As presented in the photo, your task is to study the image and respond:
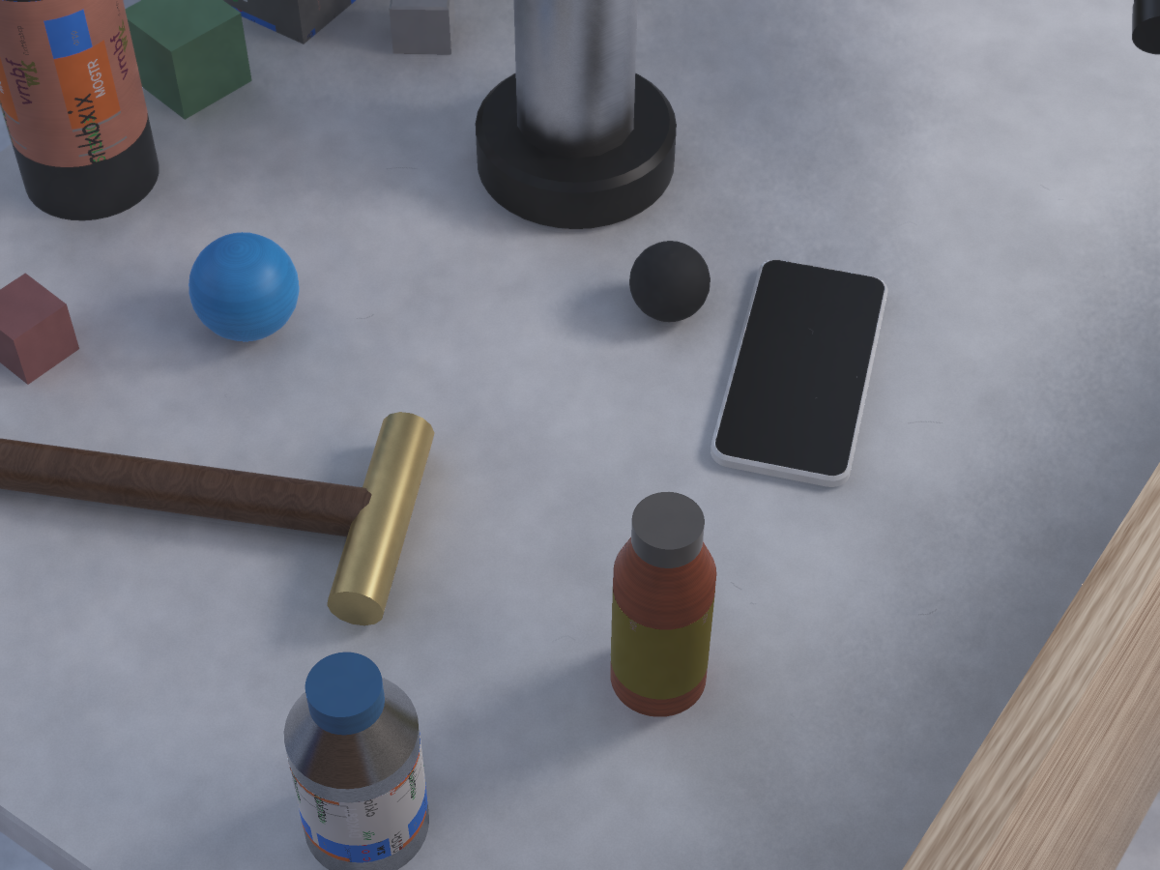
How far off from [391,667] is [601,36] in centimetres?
34.7

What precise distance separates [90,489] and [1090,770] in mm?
490

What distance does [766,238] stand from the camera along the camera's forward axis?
1.062 meters

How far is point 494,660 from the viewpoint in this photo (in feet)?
2.895

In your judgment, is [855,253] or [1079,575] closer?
[1079,575]

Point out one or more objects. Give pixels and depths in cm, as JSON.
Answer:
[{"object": "block", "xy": [188, 51], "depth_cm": 109.6}]

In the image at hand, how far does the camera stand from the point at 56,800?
835 millimetres

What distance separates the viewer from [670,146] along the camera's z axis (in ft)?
3.490

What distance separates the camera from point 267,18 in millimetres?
1172

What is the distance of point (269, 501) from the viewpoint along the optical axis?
2.995ft

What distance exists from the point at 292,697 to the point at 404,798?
0.369ft

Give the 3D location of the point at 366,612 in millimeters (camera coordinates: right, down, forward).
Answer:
(-99, 82, 885)

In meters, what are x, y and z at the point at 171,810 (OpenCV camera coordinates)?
(-0.178, 0.163, 0.832)

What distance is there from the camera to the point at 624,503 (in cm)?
94.2

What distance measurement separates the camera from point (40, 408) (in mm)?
980

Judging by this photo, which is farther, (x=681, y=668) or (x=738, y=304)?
(x=738, y=304)

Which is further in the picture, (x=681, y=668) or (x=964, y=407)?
(x=964, y=407)

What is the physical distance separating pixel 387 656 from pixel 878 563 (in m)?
0.239
